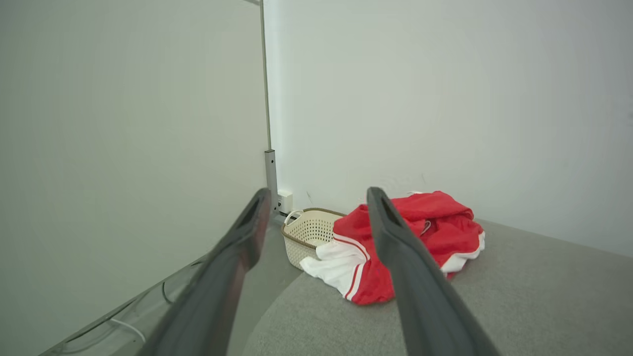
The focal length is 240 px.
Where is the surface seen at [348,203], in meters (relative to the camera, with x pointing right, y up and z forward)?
(0.121, -0.118, 0.853)

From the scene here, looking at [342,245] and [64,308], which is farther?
[64,308]

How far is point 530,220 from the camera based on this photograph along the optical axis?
0.554 m

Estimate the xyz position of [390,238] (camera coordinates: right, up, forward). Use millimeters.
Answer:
(25, -22, 79)

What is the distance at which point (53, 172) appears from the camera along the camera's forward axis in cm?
44.4

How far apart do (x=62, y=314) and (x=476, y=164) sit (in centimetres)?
100.9

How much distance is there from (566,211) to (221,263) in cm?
73.7

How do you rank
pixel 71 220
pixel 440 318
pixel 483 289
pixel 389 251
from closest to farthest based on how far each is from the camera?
pixel 440 318 → pixel 389 251 → pixel 483 289 → pixel 71 220

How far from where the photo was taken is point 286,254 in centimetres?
83.2

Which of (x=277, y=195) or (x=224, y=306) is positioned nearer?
(x=224, y=306)

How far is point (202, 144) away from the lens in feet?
2.309

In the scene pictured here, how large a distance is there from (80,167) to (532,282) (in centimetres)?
80.3

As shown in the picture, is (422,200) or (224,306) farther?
(422,200)

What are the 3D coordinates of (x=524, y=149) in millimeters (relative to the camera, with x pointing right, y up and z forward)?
(483, 48, 539)

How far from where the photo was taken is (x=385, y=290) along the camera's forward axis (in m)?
0.290

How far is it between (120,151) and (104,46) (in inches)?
8.64

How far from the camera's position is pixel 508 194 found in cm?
57.2

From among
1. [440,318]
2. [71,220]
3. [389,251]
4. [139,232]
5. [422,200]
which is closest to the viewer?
[440,318]

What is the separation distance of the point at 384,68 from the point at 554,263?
57.7cm

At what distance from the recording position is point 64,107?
44.3 cm

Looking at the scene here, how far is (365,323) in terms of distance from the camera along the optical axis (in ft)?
0.924

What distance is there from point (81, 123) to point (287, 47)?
0.659 meters

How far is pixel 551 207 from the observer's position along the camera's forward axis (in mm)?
525
